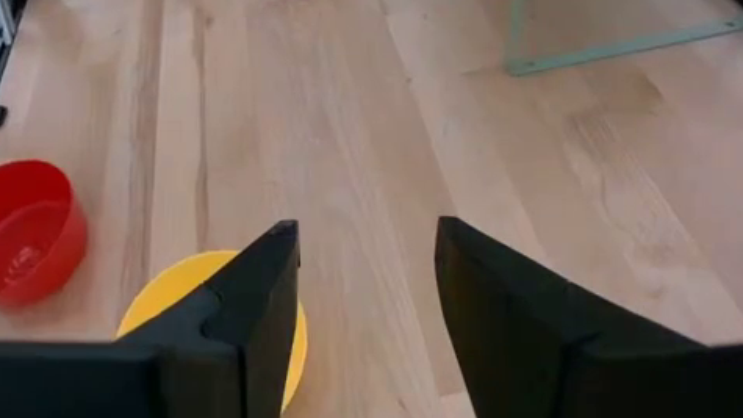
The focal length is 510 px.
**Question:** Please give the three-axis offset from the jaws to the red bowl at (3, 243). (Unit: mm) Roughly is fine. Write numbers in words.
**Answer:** Left: two hundred sixty-nine millimetres; down: one hundred sixty-three millimetres; forward: two hundred sixty-nine millimetres

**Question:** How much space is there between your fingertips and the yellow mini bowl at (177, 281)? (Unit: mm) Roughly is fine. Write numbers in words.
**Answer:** Two hundred fifty-four millimetres

